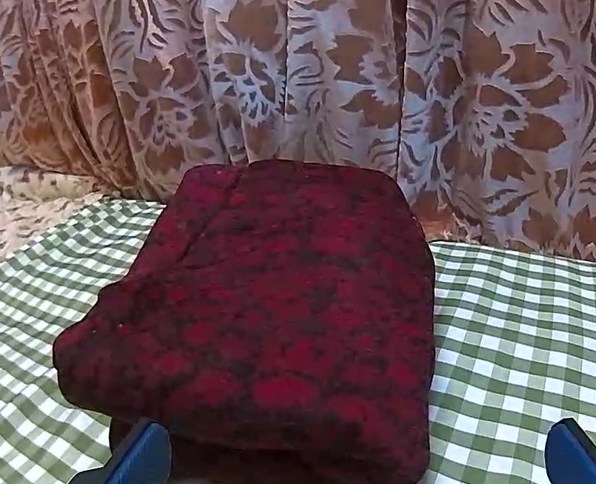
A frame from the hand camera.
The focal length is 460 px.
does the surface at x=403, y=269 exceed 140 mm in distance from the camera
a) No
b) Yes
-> b) Yes
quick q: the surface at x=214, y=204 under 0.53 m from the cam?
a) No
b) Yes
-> b) Yes
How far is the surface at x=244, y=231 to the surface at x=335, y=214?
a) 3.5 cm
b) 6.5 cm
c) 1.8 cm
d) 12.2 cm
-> b) 6.5 cm
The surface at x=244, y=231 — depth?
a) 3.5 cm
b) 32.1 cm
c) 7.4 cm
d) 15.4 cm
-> b) 32.1 cm
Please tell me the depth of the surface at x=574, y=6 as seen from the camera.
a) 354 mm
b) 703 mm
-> a) 354 mm
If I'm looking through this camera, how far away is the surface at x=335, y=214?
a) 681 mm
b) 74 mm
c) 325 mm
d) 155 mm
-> c) 325 mm
